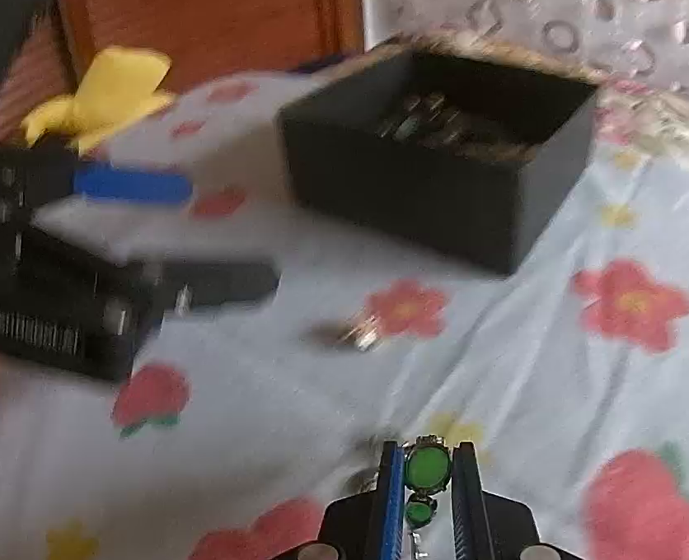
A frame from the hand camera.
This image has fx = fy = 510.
pixel (246, 194) depth = 30 centimetres
proximity winner pixel (97, 165) vs pixel (559, 86) = pixel (97, 165)
viewer distance to pixel (187, 327) = 22 centimetres
lens-to-pixel (583, 53) distance = 173 centimetres
